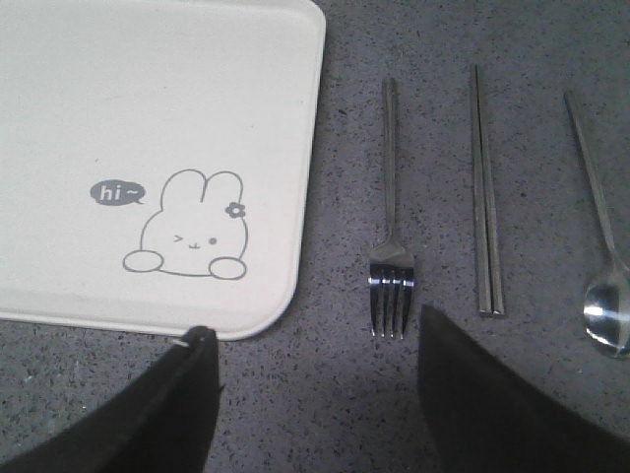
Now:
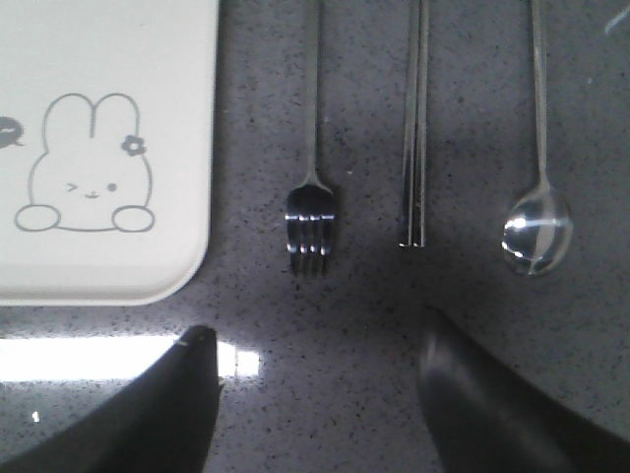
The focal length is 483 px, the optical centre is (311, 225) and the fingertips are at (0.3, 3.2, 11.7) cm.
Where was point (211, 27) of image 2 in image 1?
[307, 129]
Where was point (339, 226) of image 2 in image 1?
[417, 291]
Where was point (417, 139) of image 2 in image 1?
[488, 218]
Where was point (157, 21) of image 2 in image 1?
[266, 124]
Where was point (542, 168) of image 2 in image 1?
[612, 250]
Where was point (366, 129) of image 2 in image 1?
[439, 212]
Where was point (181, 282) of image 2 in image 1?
[264, 324]
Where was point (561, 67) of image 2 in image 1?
[611, 175]
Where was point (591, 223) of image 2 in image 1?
out of view
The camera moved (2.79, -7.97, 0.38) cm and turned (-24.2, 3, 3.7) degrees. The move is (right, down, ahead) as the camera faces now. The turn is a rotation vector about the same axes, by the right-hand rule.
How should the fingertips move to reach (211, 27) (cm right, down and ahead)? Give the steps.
Same point in image 1: (307, 129)
Lens distortion: small
Without the rotation = (307, 129) rotated by (24.2, -3, -3.7) degrees = (263, -118)
Disparity in y = -118 - 27 = -145 px
Pixels from centre = -118 - 225 = -343 px
Depth = (focal length × move down - pixels from centre × move ahead) / disparity = (483 × (-7.97) - (-343) × 0.38) / (-145) = (-3849.51 - (-130.34)) / (-145) = -3719.17 / (-145) = 25.6 cm
Right of the camera = (x - centre x) × depth / focal length = (211 - 311) × 25.6 / 483 = -5.3 cm
Down from the camera = (y - centre y) × depth / focal length = (27 - 225) × 25.6 / 483 = -10.5 cm
Offset = (right, down, depth) - fingertips = (-5.3, -10.5, 25.6) - (0.3, 3.2, 11.7) = (-5.6, -13.7, 13.9) cm
Between the fingers? no
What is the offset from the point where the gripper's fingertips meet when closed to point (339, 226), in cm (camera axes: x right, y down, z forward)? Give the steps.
Same point in image 1: (417, 291)
Lens distortion: small
Without the rotation = (417, 291) rotated by (24.2, -3, -3.7) degrees = (391, 77)
Disparity in y = 77 - 226 = -149 px
Pixels from centre = 77 - 225 = -148 px
Depth = (focal length × move down - pixels from centre × move ahead) / disparity = (483 × (-7.97) - (-148) × 0.38) / (-149) = (-3849.51 - (-56.24)) / (-149) = -3793.27 / (-149) = 25.5 cm
Right of the camera = (x - centre x) × depth / focal length = (339 - 311) × 25.5 / 483 = 1.5 cm
Down from the camera = (y - centre y) × depth / focal length = (226 - 225) × 25.5 / 483 = 0.1 cm
Offset = (right, down, depth) - fingertips = (1.5, 0.1, 25.5) - (0.3, 3.2, 11.7) = (1.2, -3.1, 13.8) cm
Between the fingers? no
